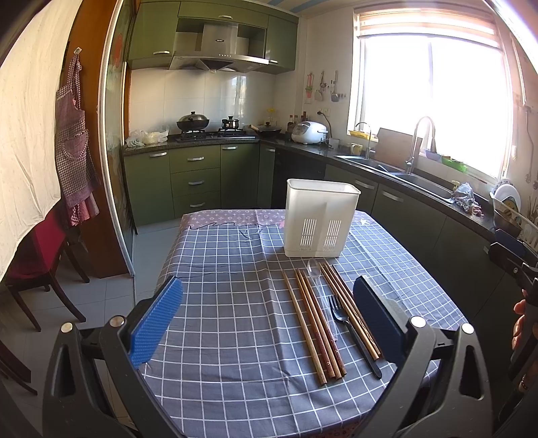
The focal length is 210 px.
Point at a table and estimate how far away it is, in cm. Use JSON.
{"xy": [235, 303], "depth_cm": 32.2}
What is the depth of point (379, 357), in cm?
22.4
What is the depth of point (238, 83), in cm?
200.7
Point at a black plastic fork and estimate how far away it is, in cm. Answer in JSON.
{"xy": [353, 334], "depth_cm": 26.7}
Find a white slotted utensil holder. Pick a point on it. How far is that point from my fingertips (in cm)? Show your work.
Where the fingertips would meet: at (266, 274), depth ≈ 13.1 cm
White slotted utensil holder: at (319, 218), depth ≈ 39.7 cm
Forward = object depth - fingertip depth = 39.7 - 13.1 = 26.6 cm
Right of the fingertips ≈ 10.3 cm
Down from the fingertips ≈ -3.8 cm
Distance = √(forward² + right² + down²) = √(26.6² + 10.3² + (-3.8)²) = 28.8 cm
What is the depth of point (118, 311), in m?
0.935
